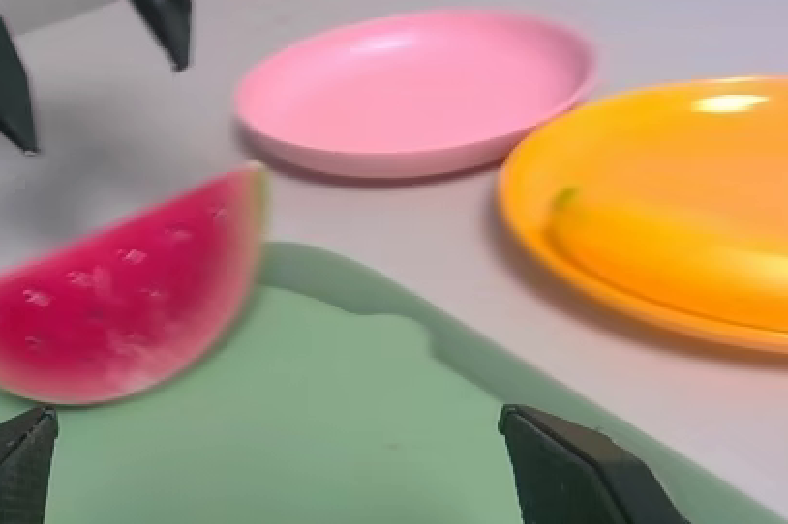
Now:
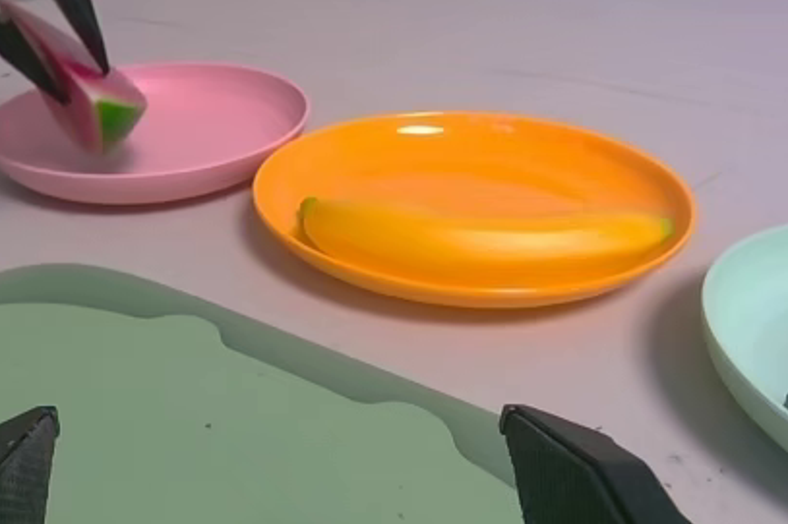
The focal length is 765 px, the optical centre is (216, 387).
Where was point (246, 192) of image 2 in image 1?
[498, 174]
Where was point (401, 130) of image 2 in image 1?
[703, 104]
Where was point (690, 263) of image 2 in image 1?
out of view
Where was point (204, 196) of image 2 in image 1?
[452, 175]
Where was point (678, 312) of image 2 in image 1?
out of view
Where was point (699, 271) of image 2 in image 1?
out of view
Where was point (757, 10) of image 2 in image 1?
out of view
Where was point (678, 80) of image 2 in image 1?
out of view
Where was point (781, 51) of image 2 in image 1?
out of view
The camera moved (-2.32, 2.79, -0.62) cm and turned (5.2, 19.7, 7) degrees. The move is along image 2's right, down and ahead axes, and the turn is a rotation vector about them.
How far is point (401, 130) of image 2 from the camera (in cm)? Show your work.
Match in image 1: (703, 104)
Lens distortion: too large to triangulate
Depth ≈ 43.1 cm
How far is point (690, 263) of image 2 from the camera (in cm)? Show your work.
Match in image 1: out of view, so can't triangulate
Depth ≈ 33.1 cm
